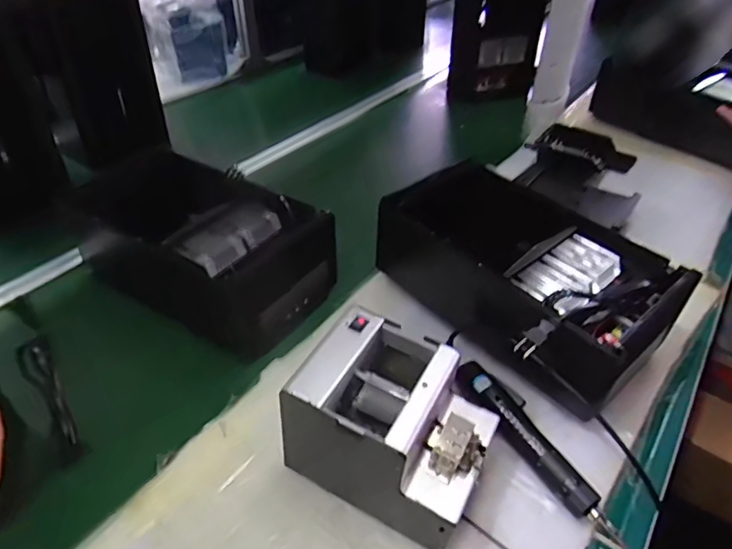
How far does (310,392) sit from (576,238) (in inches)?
16.53

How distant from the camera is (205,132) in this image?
5.350 ft

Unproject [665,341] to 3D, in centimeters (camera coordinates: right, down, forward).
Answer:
(39.6, 8.9, 68.8)

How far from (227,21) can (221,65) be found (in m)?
0.151

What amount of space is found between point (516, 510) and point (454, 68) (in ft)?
3.974

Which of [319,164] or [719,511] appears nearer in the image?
[719,511]

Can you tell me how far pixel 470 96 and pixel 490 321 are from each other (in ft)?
3.129

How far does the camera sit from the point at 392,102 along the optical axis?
168.1 cm

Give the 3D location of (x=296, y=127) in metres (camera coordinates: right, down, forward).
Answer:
(-0.228, -0.480, 1.699)

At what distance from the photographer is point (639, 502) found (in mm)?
537

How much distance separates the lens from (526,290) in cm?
60.6

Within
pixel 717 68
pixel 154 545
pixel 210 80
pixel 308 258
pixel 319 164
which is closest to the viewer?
pixel 154 545

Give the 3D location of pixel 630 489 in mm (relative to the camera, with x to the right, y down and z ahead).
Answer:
(283, 230, 556)

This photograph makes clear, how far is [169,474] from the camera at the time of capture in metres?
0.541

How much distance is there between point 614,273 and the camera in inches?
25.39

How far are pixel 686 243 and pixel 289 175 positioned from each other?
137.0 cm

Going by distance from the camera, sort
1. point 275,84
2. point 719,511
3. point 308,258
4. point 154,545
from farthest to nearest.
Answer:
point 275,84, point 719,511, point 308,258, point 154,545

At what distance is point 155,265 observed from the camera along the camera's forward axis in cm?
67.1

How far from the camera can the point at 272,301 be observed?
2.180 feet

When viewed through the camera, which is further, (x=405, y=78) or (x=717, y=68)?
(x=405, y=78)

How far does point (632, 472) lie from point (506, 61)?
3.638 feet

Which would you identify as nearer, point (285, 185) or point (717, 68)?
point (717, 68)

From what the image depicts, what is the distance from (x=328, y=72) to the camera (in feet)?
5.688
